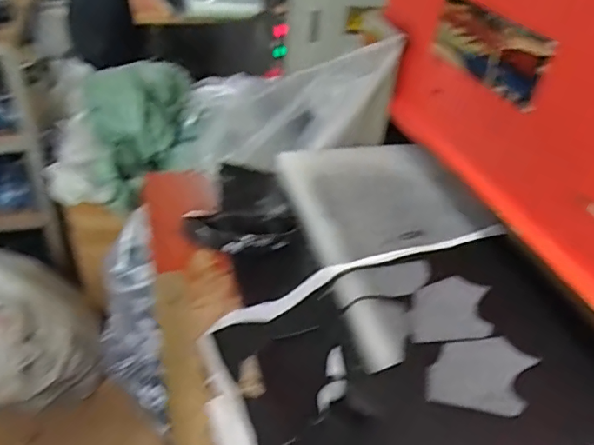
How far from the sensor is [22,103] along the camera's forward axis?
4.978 feet

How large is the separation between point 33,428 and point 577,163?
156.6 centimetres

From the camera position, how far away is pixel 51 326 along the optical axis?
5.060ft

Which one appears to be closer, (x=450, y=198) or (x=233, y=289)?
(x=233, y=289)

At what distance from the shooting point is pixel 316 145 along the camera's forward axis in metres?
1.037

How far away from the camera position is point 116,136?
58.63 inches

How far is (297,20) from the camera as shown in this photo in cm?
138.5

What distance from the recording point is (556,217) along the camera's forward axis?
2.305ft

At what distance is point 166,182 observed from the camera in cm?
85.0

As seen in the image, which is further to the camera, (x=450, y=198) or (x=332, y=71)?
(x=332, y=71)

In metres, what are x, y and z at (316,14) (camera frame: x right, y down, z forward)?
(0.054, -0.573, 1.380)

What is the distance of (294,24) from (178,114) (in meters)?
0.456

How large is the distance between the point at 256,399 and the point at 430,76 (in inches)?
26.20

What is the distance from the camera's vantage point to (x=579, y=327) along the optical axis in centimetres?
64.8

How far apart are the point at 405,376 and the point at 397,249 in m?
0.221

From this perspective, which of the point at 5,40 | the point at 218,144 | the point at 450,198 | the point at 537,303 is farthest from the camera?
the point at 5,40

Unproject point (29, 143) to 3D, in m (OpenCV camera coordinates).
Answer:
(-0.826, -0.244, 1.619)

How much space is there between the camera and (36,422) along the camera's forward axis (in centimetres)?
151.7

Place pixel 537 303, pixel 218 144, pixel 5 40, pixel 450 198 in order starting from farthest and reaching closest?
pixel 5 40
pixel 218 144
pixel 450 198
pixel 537 303

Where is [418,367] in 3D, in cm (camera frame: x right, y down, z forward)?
(14.3, 17.0, 58.0)

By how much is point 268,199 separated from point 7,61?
1.062 metres

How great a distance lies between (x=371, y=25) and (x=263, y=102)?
11.46 inches

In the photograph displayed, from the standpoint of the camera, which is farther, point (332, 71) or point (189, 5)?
point (189, 5)
